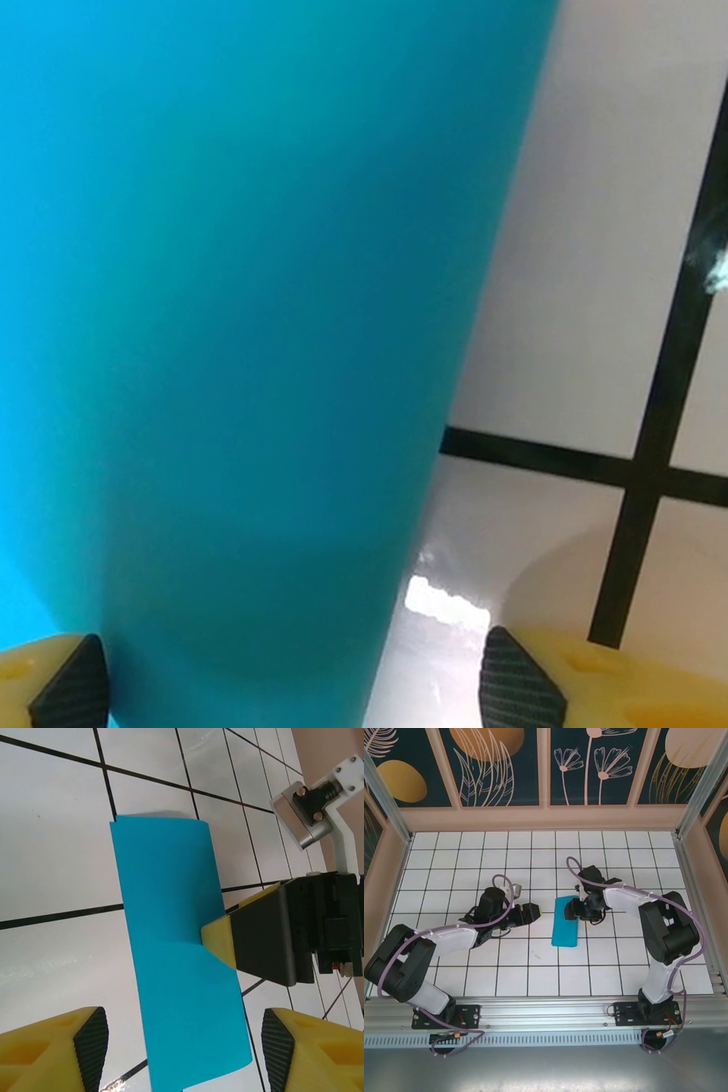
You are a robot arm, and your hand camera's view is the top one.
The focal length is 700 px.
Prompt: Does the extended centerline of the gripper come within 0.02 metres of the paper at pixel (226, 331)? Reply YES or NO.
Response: NO

